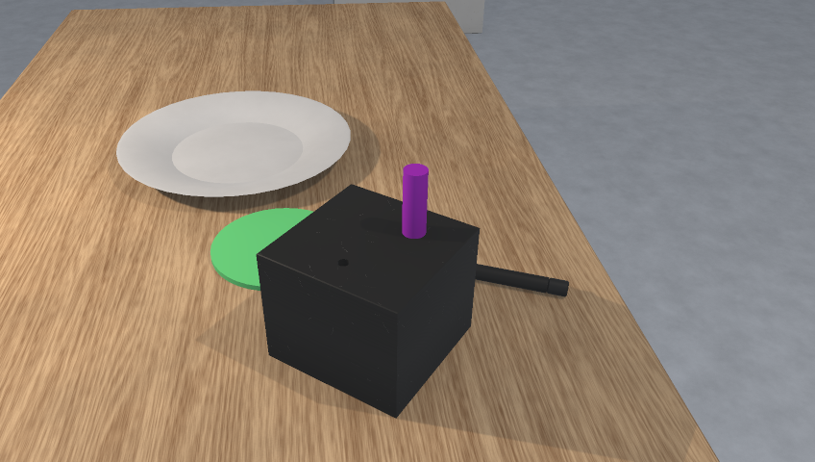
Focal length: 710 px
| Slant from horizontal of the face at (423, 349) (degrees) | 90 |
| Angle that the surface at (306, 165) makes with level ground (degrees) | 19 |
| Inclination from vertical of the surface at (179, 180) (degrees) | 71 |
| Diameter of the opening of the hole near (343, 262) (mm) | 7 |
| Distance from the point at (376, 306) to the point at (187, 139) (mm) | 368 |
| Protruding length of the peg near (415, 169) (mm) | 40 |
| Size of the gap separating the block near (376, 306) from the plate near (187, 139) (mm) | 108 |
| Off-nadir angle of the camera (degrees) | 56 |
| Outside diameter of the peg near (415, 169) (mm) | 14 |
